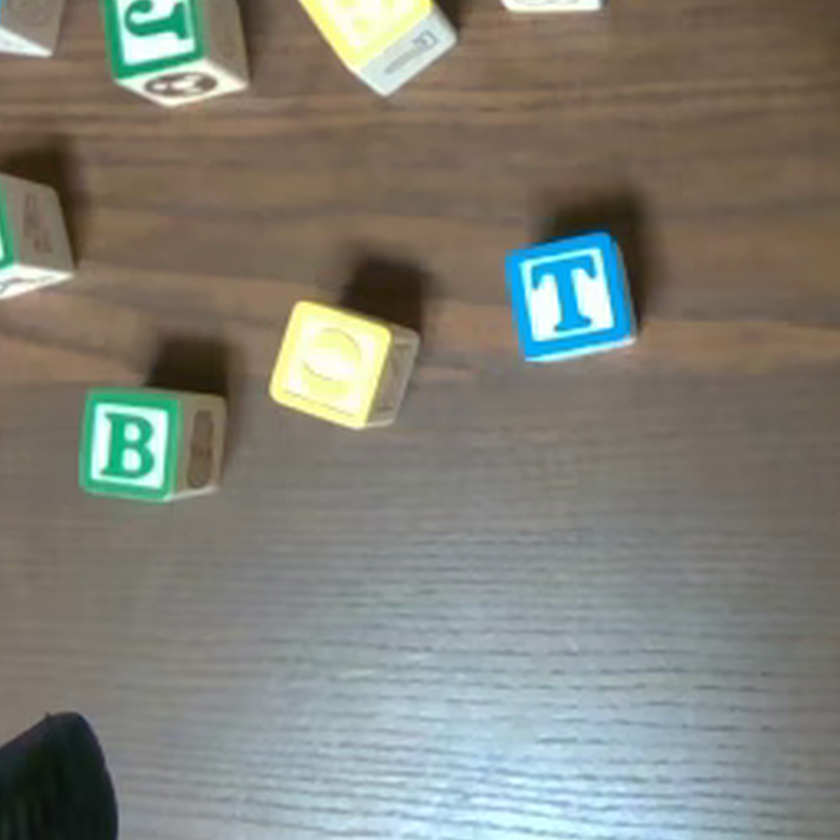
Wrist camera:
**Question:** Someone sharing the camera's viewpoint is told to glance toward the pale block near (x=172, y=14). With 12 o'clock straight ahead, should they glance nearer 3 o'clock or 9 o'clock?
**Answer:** 9 o'clock

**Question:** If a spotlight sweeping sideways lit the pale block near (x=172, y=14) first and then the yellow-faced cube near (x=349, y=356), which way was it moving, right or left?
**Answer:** right

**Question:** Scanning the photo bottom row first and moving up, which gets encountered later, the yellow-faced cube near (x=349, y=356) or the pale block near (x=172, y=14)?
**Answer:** the pale block

